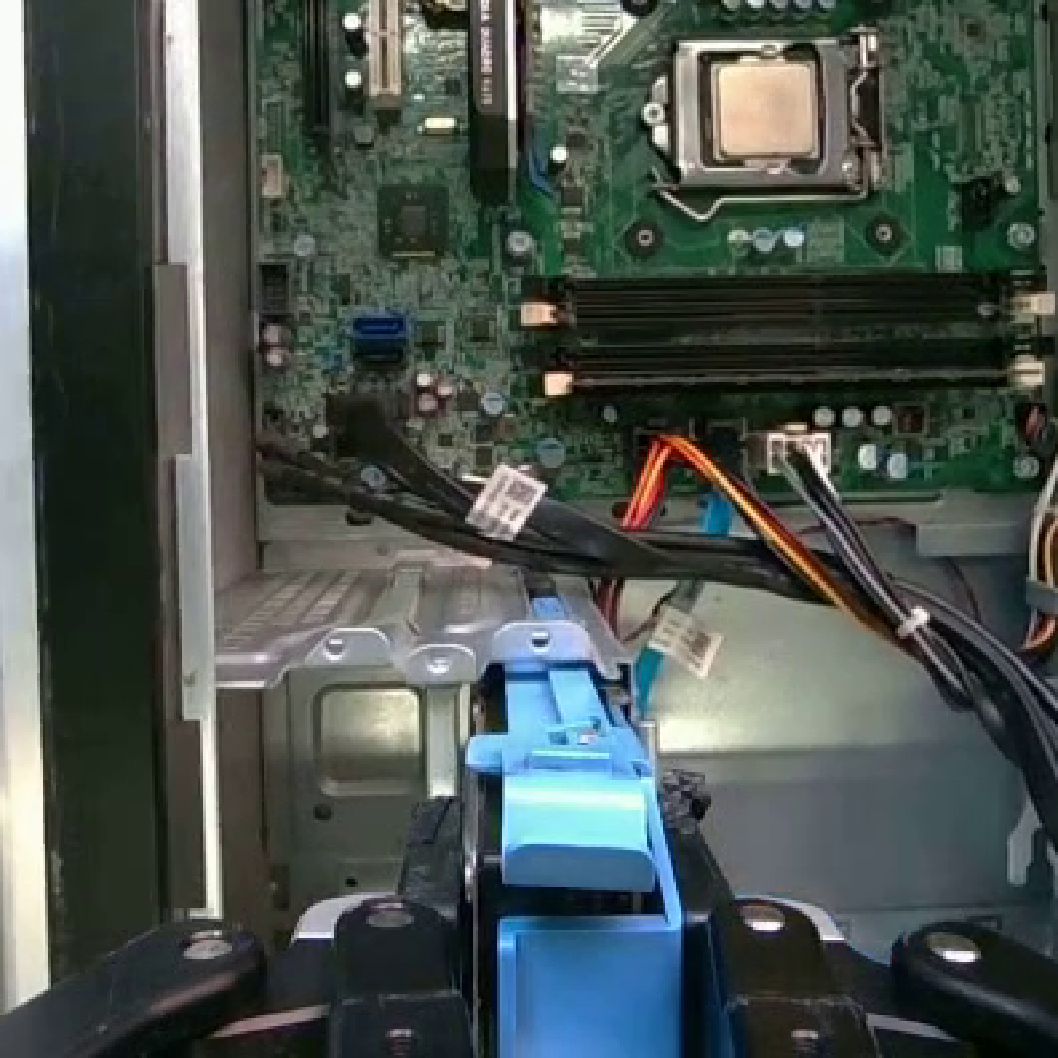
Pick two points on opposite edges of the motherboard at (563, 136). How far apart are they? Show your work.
Real span ≈ 24.3 cm
Endpoints: (257, 139), (1037, 132)
Span in pixels = sqrt((1037 - 257)^2 + (139 - 132)^2) = 780 px
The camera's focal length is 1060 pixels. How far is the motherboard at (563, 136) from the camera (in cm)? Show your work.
Depth = focal length * real span / span in pixels = 1060 * 24.3 / 780 = 33.0 cm
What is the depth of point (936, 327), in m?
0.32
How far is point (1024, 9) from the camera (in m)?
0.33
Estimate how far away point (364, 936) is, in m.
0.10
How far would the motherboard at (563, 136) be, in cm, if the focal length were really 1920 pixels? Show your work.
Depth = focal length * real span / span in pixels = 1920 * 24.3 / 780 = 59.8 cm
